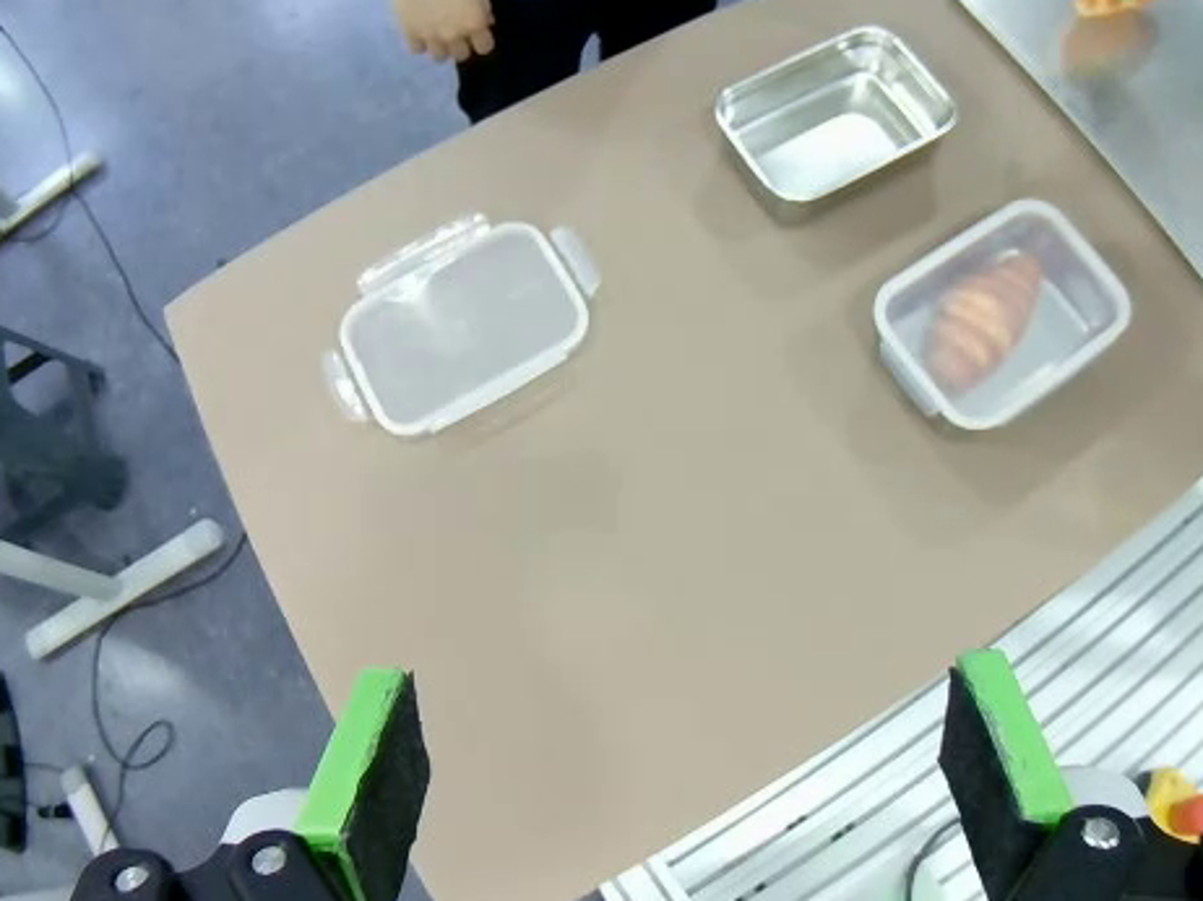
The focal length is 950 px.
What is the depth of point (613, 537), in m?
0.690
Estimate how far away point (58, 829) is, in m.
1.395
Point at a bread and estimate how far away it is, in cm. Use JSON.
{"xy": [982, 316], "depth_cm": 70.0}
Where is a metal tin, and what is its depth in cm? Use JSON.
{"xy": [850, 108], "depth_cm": 81.3}
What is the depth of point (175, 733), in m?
1.461
